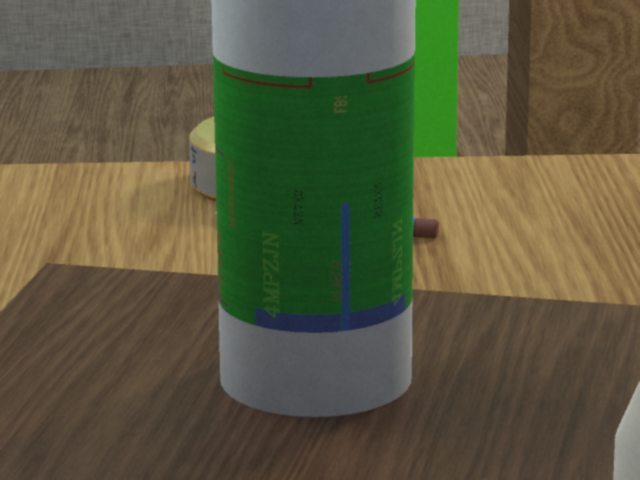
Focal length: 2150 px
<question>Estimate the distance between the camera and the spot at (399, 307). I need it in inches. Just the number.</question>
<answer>37.5</answer>
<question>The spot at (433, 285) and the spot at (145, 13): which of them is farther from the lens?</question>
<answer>spot at (145, 13)</answer>
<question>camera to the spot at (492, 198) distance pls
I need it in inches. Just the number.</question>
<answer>48.4</answer>
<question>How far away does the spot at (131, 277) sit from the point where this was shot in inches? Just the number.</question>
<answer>43.7</answer>
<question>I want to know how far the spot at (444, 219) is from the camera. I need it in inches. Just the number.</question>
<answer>47.0</answer>
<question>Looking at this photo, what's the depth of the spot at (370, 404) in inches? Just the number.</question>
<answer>37.5</answer>
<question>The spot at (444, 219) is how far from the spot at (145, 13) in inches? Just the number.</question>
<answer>109.4</answer>
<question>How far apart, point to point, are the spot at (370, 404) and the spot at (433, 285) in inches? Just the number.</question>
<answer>6.2</answer>
